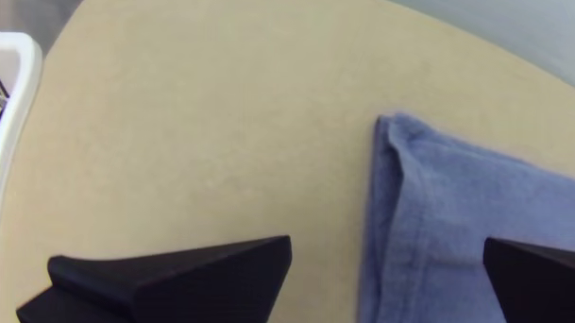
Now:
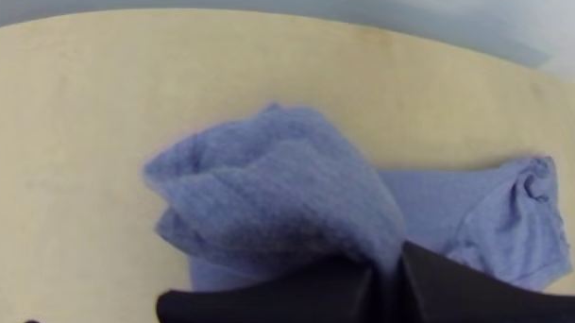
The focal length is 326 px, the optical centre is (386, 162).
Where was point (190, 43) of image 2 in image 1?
[516, 77]
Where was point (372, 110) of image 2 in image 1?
out of view
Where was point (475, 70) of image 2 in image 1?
out of view
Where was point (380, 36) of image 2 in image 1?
out of view
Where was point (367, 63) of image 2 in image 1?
out of view
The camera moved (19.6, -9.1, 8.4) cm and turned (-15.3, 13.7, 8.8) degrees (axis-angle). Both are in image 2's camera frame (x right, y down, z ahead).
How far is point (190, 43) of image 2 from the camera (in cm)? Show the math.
In image 1: (516, 77)
Lens distortion: too large to triangulate
Estimated depth ≈ 21.2 cm
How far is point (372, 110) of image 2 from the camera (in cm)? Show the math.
In image 1: out of view, so can't triangulate
Estimated depth ≈ 29.7 cm
